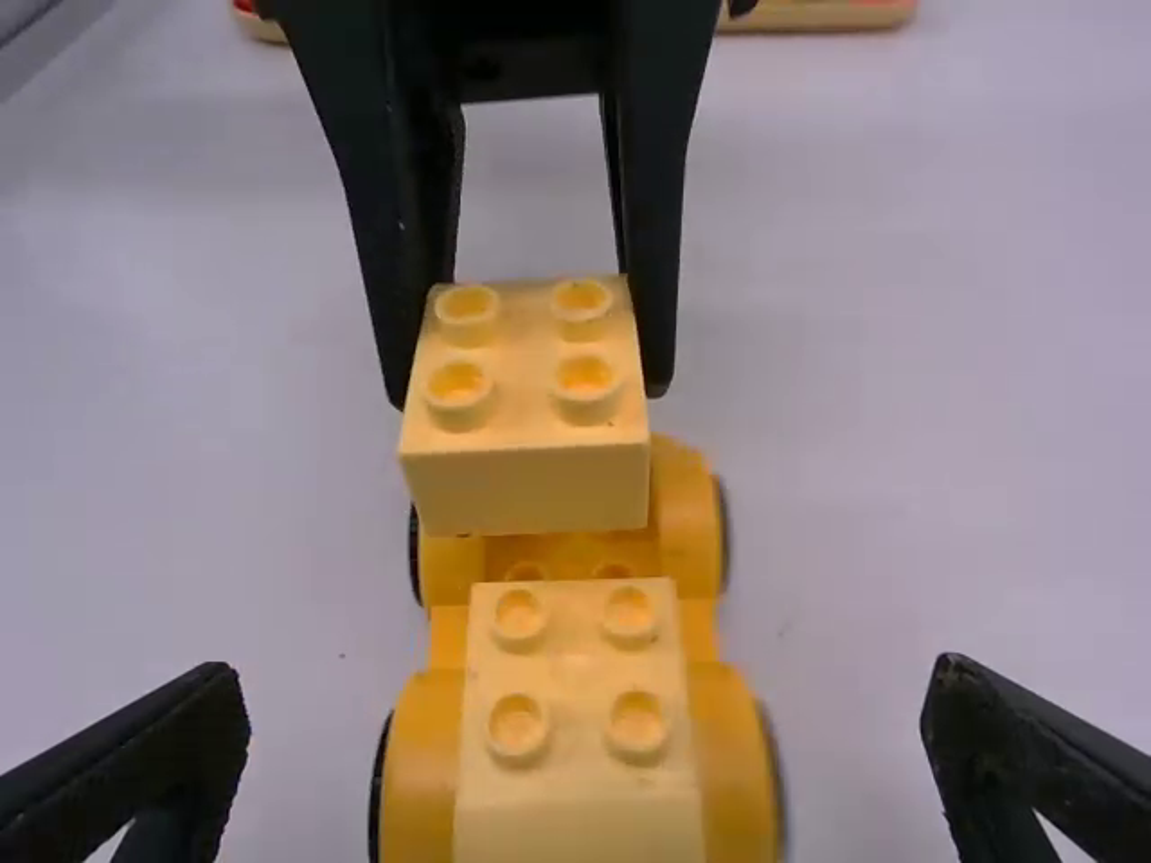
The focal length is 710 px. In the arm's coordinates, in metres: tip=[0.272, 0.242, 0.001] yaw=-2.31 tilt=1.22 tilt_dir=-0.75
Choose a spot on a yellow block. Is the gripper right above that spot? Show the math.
Yellow block: at (526, 488)
Going straight down, the gripper lands at: (582, 705)
Offset right in the image ≈ -0.008 m
Offset up in the image ≈ 0.019 m
Image right, in the arm's axes = (cos(yaw), sin(yaw)) = (cos(-2.31), sin(-2.31)) = (-0.674, -0.739)
Image up, in the arm's axes = (-sin(yaw), cos(yaw)) = (0.739, -0.674)
Move = offset right * image right + offset up * image up = -0.008 * (-0.674, -0.739) + 0.019 * (0.739, -0.674) = (0.019, -0.007) m
Goal = tip + move = (0.272, 0.242) + (0.019, -0.007) = (0.291, 0.235) m
Length of the move = sqrt(0.019^2 + (-0.007)^2) = 0.02025 m
Lined up (within 0.02 m)? 0.02025 >= 0.02, so no
